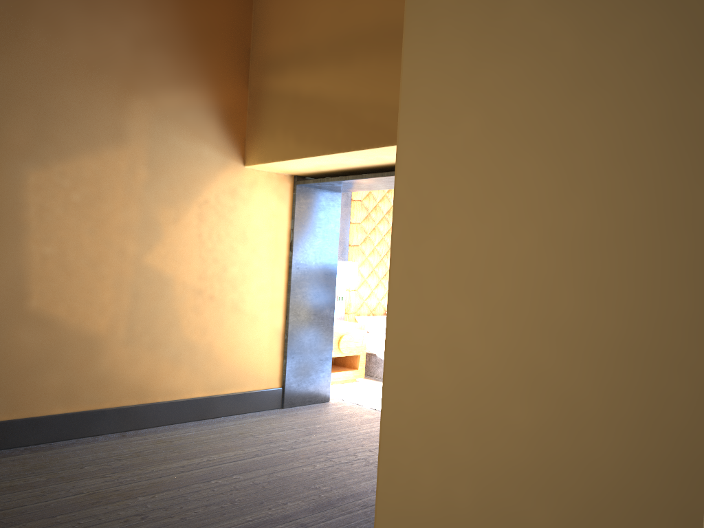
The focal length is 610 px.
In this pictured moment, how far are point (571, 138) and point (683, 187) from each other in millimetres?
126

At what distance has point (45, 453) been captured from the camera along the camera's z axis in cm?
411

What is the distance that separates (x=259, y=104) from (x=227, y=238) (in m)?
1.19

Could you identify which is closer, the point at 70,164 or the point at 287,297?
the point at 70,164

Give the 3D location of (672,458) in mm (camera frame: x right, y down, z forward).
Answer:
(294, 167, 561)

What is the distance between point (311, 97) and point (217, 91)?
93 centimetres

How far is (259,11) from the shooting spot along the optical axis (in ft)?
17.3

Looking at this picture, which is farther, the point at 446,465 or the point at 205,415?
the point at 205,415

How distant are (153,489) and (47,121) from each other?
2.59m

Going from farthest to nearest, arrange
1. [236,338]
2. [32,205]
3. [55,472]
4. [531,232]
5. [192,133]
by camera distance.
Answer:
[236,338] → [192,133] → [32,205] → [55,472] → [531,232]

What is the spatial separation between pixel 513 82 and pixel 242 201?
15.8 feet

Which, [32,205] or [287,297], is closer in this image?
[32,205]

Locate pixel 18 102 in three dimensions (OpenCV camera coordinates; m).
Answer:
(-2.24, -1.17, 4.10)

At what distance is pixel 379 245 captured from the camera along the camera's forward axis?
8208 mm

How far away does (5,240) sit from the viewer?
13.4ft

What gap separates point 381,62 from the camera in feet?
13.7

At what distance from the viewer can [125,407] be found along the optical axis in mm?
4703

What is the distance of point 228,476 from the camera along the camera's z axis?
388 centimetres

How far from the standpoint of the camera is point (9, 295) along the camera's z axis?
412 centimetres

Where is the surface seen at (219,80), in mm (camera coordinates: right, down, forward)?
(-1116, -1653, 5139)

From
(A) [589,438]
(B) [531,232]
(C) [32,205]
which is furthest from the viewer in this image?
(C) [32,205]

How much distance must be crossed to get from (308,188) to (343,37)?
65.3 inches

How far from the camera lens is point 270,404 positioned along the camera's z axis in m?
5.66
